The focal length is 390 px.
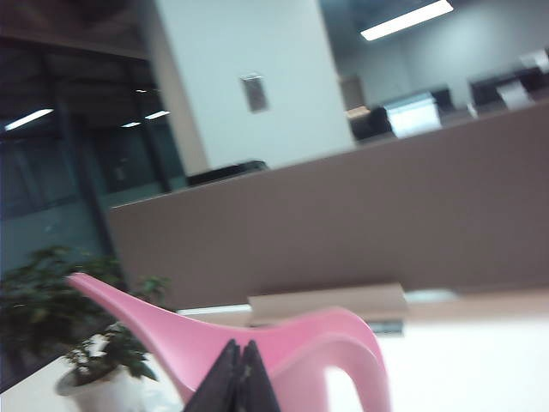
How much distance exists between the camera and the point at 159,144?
3.80 metres

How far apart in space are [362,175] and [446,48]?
4.98 metres

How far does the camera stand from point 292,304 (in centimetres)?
92.7

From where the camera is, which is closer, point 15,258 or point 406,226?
point 406,226

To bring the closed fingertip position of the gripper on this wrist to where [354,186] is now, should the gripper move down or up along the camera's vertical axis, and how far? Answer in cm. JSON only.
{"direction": "up", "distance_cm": 7.5}

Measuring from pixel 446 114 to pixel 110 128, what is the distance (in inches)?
131.77

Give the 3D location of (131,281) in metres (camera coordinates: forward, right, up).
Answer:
(1.164, -0.439, -0.227)

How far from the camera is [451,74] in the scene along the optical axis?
16.451 feet

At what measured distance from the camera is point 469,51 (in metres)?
4.90

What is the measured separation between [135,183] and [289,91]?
1841 mm

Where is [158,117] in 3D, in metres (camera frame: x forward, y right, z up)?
(3.789, -1.174, 0.849)

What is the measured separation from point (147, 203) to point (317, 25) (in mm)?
1997

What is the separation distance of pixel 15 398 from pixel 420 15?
18.151 ft

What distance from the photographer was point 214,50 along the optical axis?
2439 millimetres

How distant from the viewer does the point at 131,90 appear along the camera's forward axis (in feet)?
11.92

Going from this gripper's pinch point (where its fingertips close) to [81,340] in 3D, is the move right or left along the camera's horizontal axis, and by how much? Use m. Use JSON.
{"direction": "left", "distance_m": 0.246}

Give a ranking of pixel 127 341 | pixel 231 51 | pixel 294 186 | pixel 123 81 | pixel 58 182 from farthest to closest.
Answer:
pixel 123 81 → pixel 58 182 → pixel 231 51 → pixel 294 186 → pixel 127 341

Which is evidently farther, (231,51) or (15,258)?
(15,258)

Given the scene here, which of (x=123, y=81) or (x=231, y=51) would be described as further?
(x=123, y=81)

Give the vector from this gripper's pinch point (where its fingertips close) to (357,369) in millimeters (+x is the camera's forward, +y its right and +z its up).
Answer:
(255, 79, -110)

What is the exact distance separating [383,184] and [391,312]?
0.888ft

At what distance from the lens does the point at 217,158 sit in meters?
2.51

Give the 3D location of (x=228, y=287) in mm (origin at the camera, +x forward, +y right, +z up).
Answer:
(1026, -134, -219)

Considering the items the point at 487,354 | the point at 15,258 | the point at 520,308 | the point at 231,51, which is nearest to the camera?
the point at 487,354

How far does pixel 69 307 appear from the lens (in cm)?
49.2

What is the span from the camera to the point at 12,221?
284.3 centimetres

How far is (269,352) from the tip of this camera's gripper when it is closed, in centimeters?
34.6
